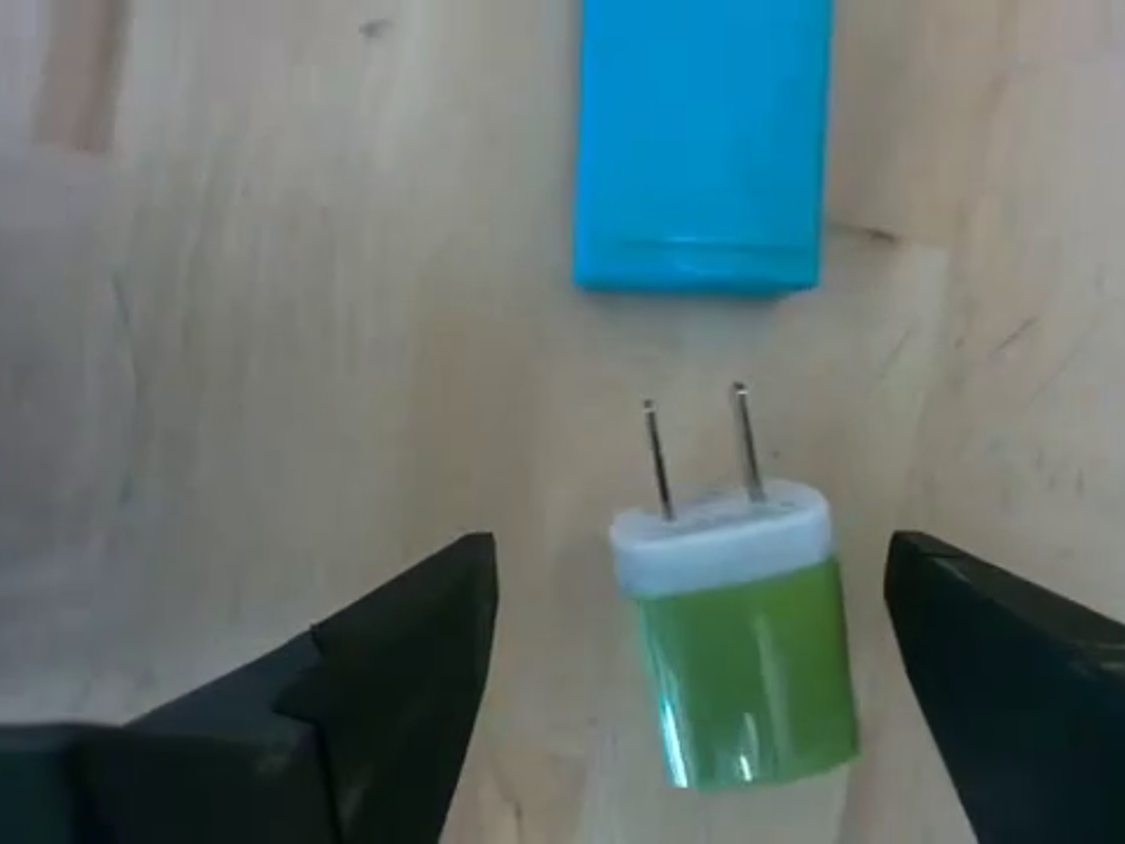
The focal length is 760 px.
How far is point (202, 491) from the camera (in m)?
0.110
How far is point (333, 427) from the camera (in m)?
0.111
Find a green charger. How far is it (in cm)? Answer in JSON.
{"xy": [727, 566], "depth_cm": 8.9}
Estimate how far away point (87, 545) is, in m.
0.108
